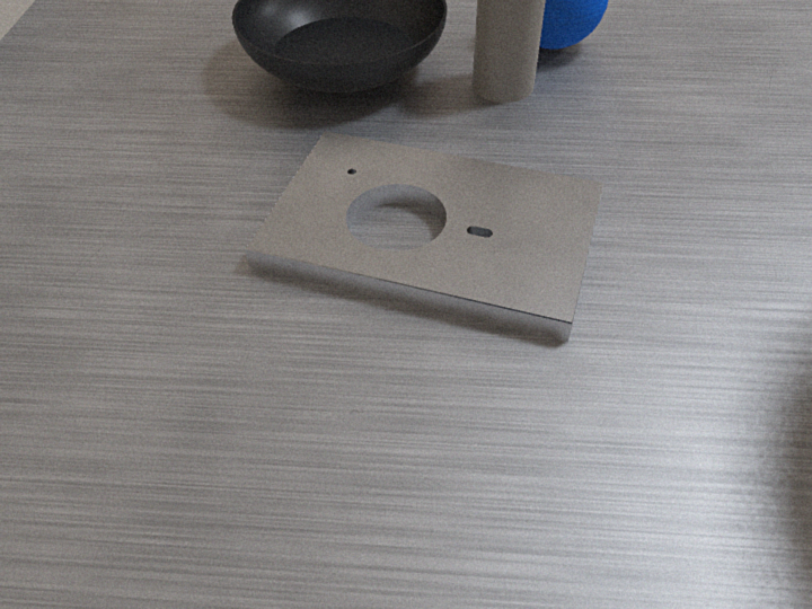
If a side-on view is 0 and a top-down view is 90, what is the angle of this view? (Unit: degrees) 48
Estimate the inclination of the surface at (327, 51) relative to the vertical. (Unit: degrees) 90
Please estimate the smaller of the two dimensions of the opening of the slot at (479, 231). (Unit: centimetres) 0.5
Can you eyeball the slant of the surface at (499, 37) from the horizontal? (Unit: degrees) 90
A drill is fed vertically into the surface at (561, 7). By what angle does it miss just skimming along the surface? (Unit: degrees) 13
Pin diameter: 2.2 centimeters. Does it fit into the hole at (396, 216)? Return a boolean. True
